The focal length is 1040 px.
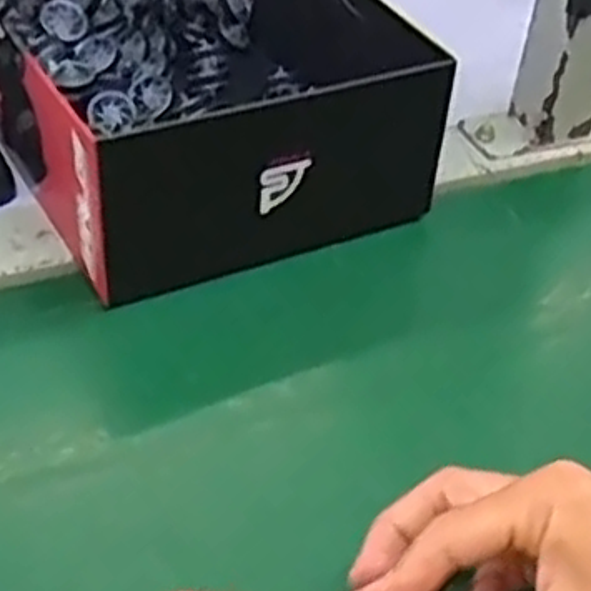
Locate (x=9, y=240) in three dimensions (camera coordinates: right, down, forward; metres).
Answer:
(-0.140, -0.026, 0.518)

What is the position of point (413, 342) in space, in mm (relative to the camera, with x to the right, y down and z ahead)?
(79, 31, 688)

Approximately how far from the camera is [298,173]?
493 mm

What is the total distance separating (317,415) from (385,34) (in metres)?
0.261

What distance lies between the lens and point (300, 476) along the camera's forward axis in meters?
0.699

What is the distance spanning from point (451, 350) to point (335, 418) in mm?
91

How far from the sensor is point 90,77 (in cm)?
59.5

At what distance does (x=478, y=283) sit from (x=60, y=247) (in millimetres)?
284

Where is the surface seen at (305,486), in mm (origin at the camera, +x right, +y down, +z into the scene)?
(7, 131, 703)

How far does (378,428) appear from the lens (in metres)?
0.711

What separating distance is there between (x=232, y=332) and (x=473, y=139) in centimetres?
18.1

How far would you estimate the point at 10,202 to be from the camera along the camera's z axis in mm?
544

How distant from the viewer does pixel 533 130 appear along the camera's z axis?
2.012ft

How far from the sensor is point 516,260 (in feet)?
2.221

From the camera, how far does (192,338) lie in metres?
0.582

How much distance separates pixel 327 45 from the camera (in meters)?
0.582

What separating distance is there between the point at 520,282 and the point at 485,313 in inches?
1.23

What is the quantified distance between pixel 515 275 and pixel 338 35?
0.209 metres
